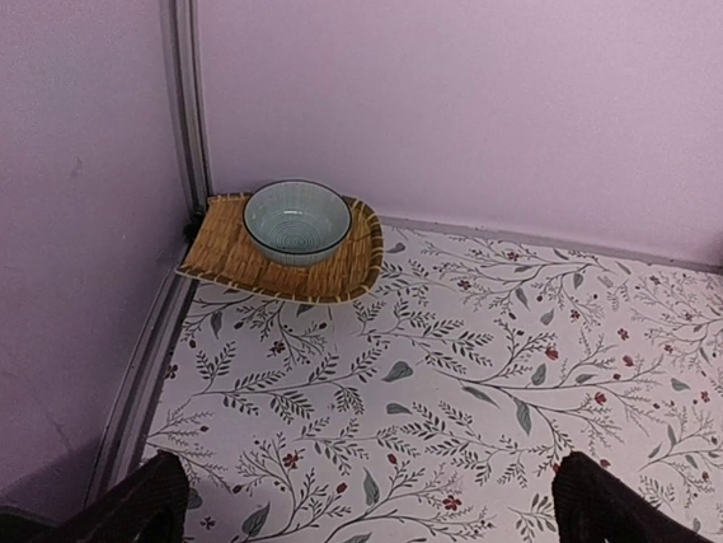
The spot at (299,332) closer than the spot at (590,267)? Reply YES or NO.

YES

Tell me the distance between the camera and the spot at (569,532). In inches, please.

3.2 inches

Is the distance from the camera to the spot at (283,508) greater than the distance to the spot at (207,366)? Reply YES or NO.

NO

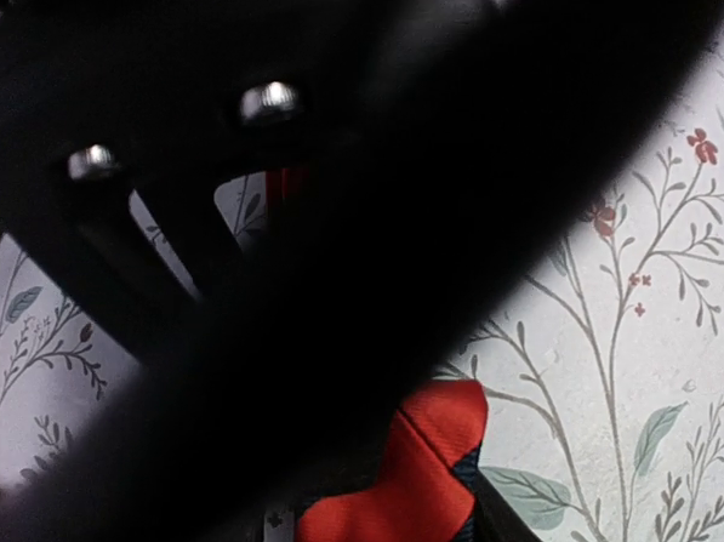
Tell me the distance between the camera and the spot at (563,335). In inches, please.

4.2 inches

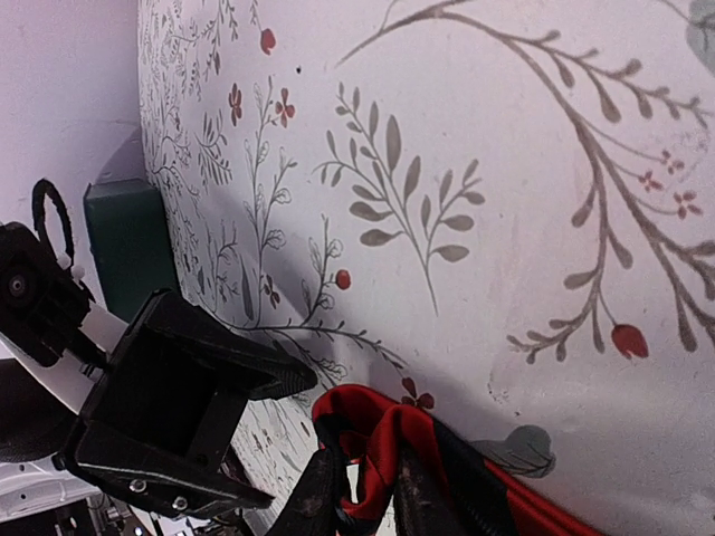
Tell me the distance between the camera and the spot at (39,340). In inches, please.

4.0 inches

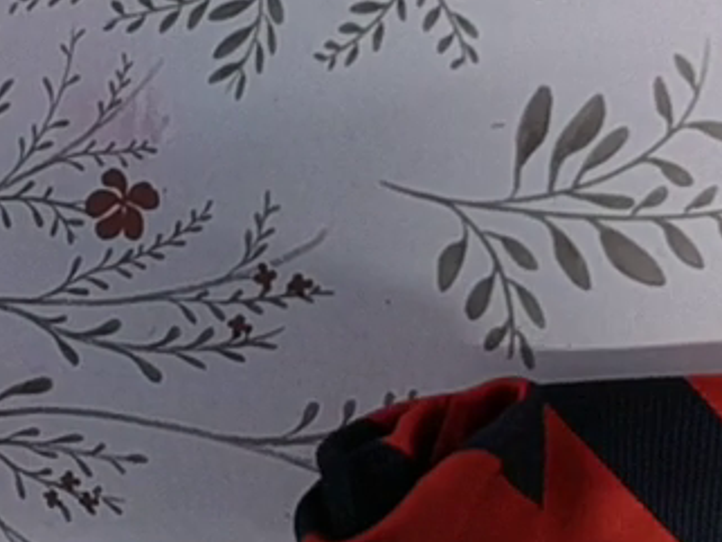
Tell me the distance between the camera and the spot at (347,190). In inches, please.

5.2 inches

